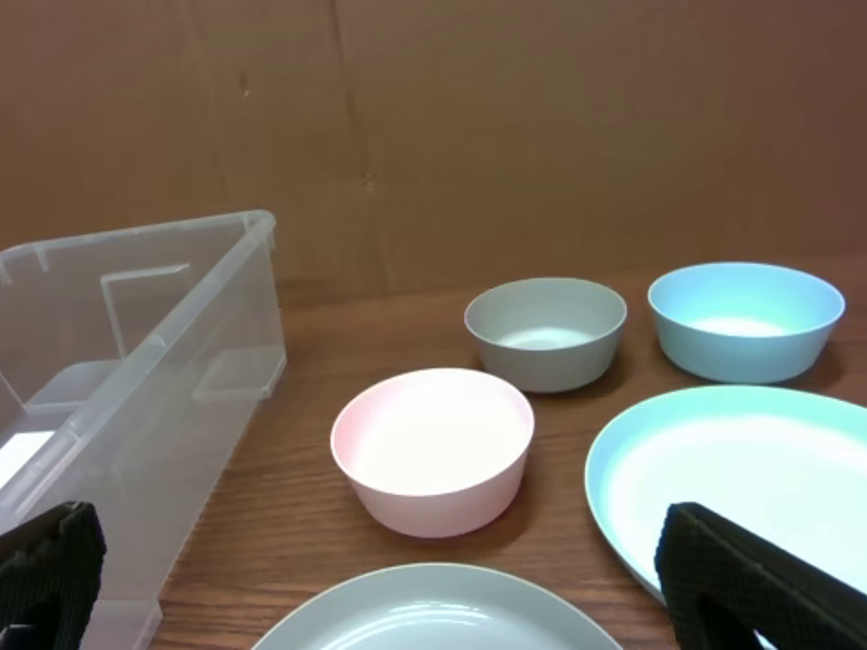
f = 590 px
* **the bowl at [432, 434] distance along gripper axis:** 255mm
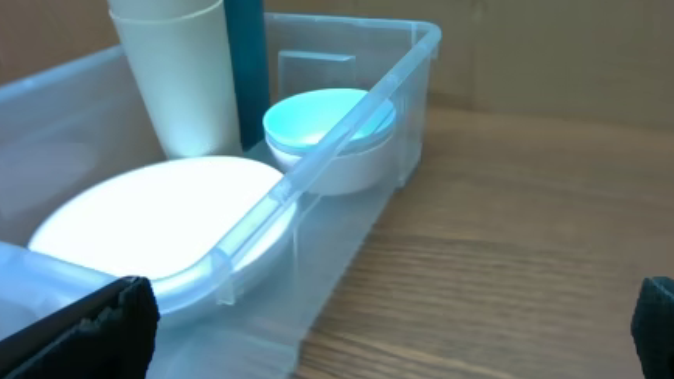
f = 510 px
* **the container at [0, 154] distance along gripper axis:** 245mm
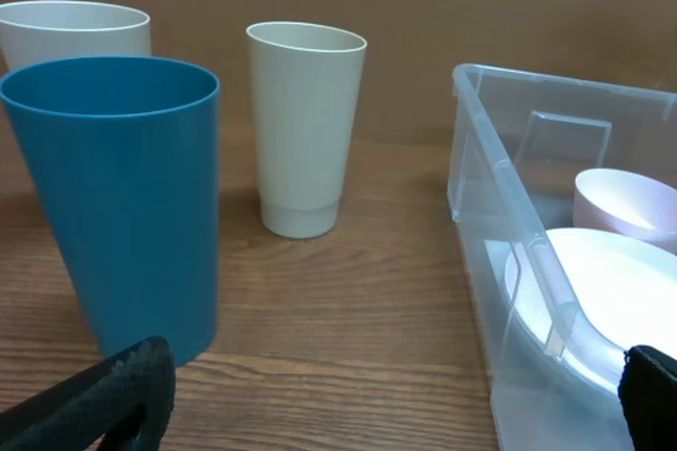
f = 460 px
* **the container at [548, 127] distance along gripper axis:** 406mm
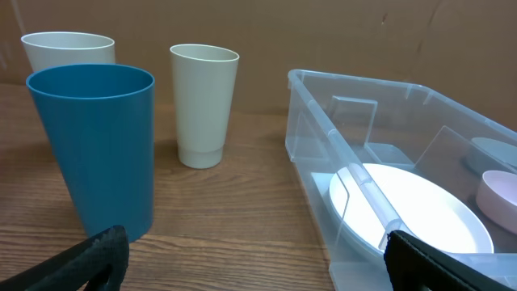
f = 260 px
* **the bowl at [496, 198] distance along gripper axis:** 207mm
